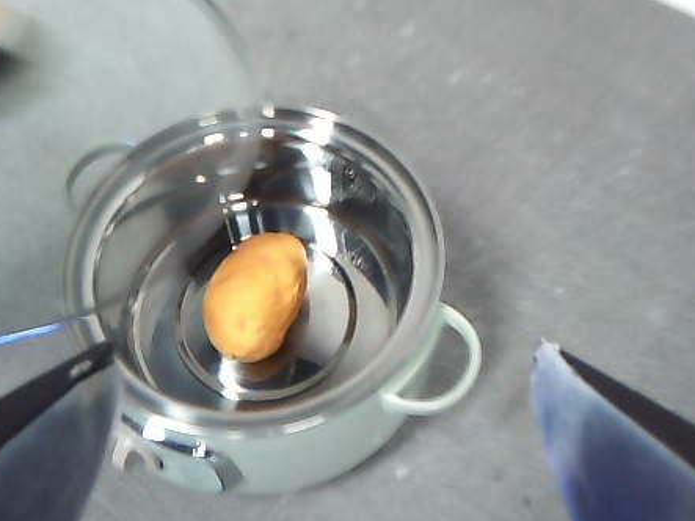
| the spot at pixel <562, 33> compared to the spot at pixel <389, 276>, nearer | The spot at pixel <389, 276>. |
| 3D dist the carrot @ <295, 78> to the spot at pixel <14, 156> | Carrot not visible. |
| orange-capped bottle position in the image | Orange-capped bottle not found. |
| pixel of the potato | <254, 297> |
